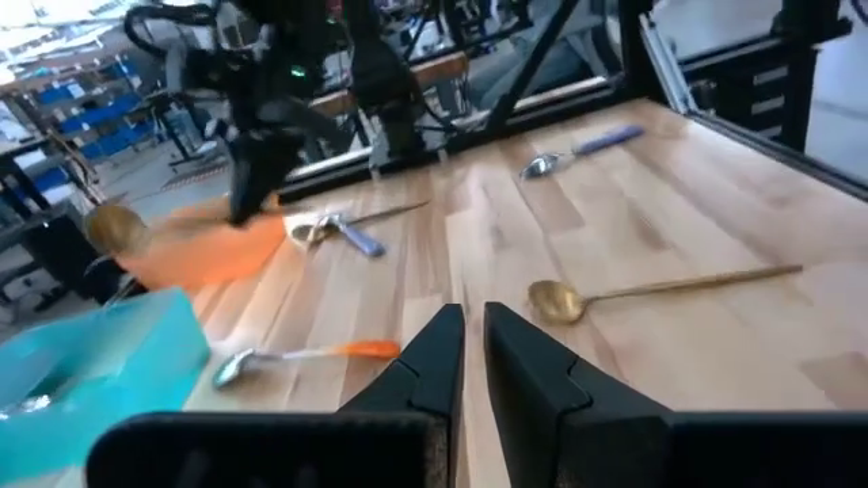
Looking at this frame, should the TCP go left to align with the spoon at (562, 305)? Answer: no
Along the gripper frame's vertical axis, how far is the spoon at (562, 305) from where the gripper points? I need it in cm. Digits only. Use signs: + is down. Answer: +9.1
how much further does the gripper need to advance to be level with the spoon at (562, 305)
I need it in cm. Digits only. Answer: 18.5
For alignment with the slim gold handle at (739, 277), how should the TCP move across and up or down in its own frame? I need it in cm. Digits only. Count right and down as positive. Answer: +19.4, +6.4
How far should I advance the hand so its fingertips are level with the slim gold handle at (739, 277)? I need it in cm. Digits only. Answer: 17.4
